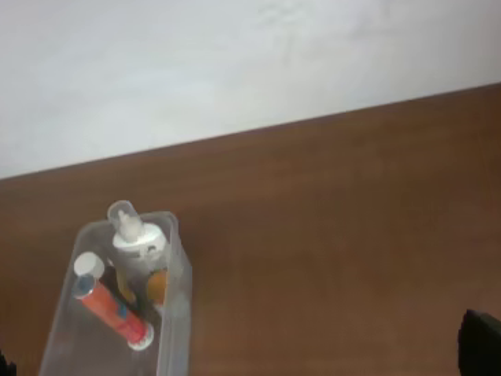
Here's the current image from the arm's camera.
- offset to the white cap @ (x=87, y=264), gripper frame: 0.14 meters to the left, then 0.22 meters down, then 0.35 meters forward
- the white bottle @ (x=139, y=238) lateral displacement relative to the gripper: 0.09 meters to the left
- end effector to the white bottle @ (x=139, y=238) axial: 0.38 meters
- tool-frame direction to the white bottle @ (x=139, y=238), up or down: down
